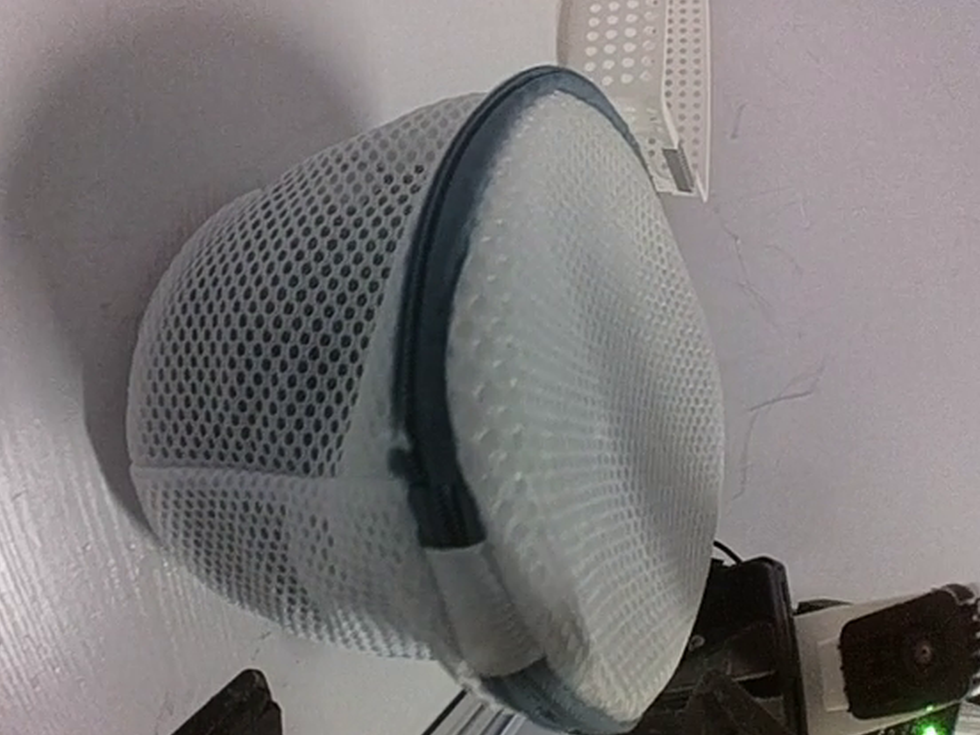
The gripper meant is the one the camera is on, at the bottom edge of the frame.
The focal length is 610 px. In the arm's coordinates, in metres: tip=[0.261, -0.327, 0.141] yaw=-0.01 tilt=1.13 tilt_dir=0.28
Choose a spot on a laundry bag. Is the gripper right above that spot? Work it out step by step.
Laundry bag: pixel (524, 370)
Going straight down, the gripper lands at: (83, 535)
Error right in the picture ≈ 0.021 m
Error up in the picture ≈ 0.054 m
Picture right, in the arm's axes = (cos(yaw), sin(yaw)) = (cos(-0.01), sin(-0.01)) = (1.000, -0.010)
Picture up, in the arm's axes = (-sin(yaw), cos(yaw)) = (0.010, 1.000)
Move = error right * picture right + error up * picture up = 0.021 * (1.000, -0.010) + 0.054 * (0.010, 1.000) = (0.022, 0.054) m
New position = tip + move = (0.261, -0.327) + (0.022, 0.054) = (0.283, -0.273) m
Distance to move = sqrt(0.022^2 + 0.054^2) = 0.058 m
Lined up (within 0.02 m)? 0.058 >= 0.02, so no
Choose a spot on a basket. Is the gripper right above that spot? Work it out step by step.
Basket: pixel (638, 61)
Going straight down, the gripper lands at: (83, 535)
Error right in the picture ≈ 0.365 m
Error up in the picture ≈ 0.242 m
Picture right, in the arm's axes = (cos(yaw), sin(yaw)) = (cos(-0.01), sin(-0.01)) = (1.000, -0.010)
Picture up, in the arm's axes = (-sin(yaw), cos(yaw)) = (0.010, 1.000)
Move = error right * picture right + error up * picture up = 0.365 * (1.000, -0.010) + 0.242 * (0.010, 1.000) = (0.367, 0.238) m
New position = tip + move = (0.261, -0.327) + (0.367, 0.238) = (0.628, -0.089) m
Distance to move = sqrt(0.367^2 + 0.238^2) = 0.437 m
Lined up (within 0.02 m)? 0.437 >= 0.02, so no
